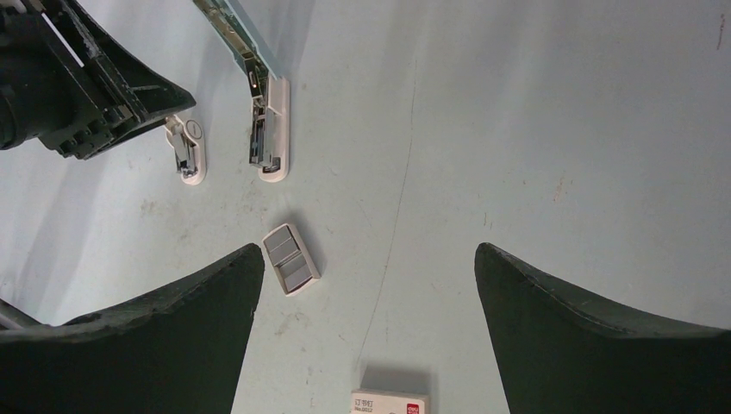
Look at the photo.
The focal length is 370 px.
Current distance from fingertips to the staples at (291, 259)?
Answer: 177 millimeters
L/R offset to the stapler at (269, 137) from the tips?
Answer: 88 millimeters to the left
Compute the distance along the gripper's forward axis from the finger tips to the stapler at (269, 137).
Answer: 178 millimeters
